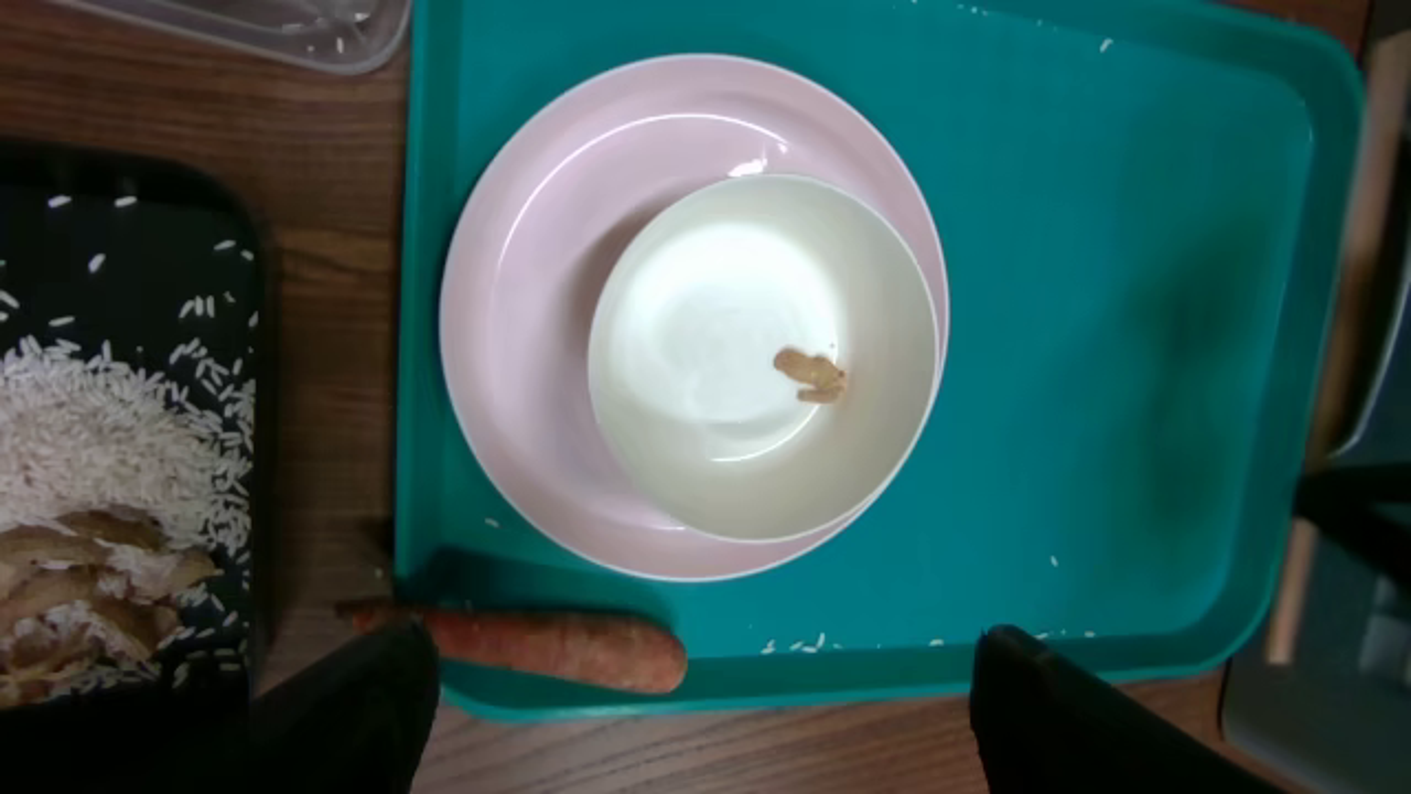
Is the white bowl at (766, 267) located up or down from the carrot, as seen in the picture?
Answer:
up
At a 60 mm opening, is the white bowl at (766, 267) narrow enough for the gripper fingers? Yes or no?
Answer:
No
